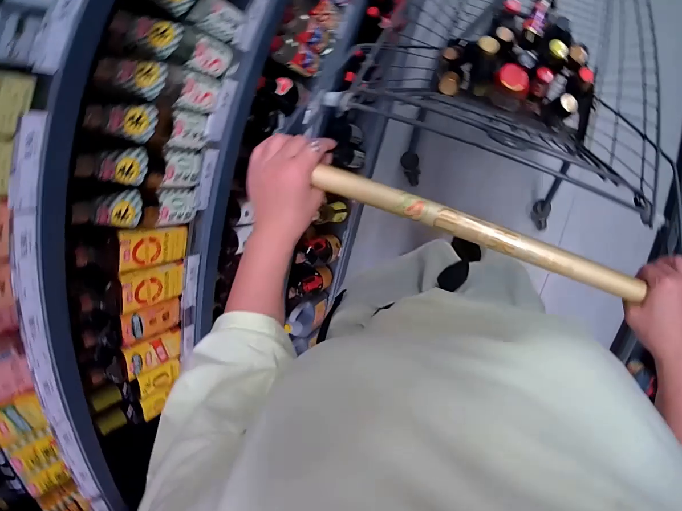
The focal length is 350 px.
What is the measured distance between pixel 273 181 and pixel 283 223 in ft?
0.147

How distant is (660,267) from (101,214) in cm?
69.7

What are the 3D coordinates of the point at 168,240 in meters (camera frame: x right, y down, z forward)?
(-0.291, -0.020, 0.536)

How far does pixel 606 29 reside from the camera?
1.731ft

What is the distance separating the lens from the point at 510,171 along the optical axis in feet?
3.707

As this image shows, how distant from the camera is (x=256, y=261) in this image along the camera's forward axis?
0.365 metres

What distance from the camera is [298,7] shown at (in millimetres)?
609

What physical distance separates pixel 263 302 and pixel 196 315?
34.2 centimetres

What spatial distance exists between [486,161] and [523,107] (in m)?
0.452

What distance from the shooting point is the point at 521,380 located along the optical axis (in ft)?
0.529

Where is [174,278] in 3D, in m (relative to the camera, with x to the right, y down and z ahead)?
(-0.293, 0.043, 0.563)

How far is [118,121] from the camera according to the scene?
14.76 inches

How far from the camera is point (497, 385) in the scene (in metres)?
0.163

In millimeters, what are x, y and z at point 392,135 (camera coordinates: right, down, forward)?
(178, -434, 1201)

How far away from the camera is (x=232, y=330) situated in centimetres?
33.6

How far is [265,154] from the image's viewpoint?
0.360 m

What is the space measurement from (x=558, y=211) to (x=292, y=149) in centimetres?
104.4
